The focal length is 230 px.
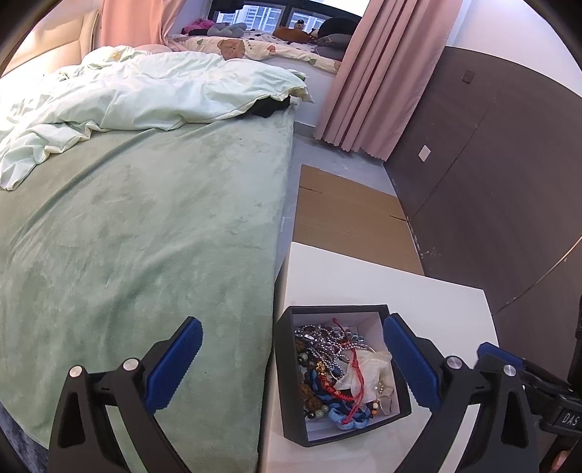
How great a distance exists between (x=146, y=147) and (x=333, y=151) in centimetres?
145.5

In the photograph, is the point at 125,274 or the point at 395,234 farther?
the point at 395,234

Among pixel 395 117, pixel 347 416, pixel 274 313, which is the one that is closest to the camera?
pixel 347 416

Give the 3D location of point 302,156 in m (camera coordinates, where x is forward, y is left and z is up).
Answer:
(1.427, -0.072, 0.520)

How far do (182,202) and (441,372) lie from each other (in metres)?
0.34

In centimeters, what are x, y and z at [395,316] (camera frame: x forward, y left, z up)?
(9.9, -5.2, -3.9)

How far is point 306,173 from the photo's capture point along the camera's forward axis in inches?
51.43

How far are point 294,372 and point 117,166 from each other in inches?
17.14

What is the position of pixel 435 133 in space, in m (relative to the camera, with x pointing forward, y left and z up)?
(1.094, -0.880, 0.650)

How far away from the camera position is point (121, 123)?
38.4 cm

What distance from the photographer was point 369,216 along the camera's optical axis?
119.6cm

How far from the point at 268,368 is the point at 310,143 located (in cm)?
162.7

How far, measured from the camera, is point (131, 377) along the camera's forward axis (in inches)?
2.07

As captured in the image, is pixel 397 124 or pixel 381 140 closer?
pixel 397 124

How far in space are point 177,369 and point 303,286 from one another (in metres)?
0.20

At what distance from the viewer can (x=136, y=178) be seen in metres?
0.31

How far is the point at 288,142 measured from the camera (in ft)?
1.84

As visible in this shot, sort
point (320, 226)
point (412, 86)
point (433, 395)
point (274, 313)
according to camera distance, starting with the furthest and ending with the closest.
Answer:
point (412, 86), point (320, 226), point (274, 313), point (433, 395)

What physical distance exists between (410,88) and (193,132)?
1479 millimetres

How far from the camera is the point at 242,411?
162mm

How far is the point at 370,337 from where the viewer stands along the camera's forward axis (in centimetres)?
21.5

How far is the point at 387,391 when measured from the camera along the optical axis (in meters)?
0.17

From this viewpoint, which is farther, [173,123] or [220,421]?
[173,123]
